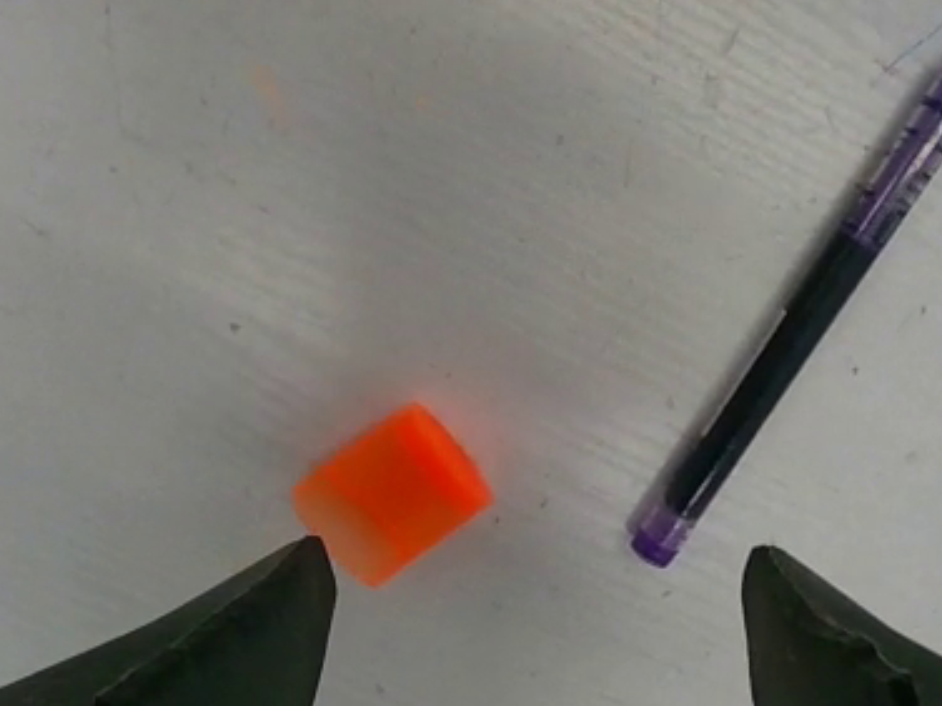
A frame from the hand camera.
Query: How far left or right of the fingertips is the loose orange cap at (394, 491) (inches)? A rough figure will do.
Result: left: 1 in
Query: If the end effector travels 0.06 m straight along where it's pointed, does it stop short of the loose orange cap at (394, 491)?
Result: no
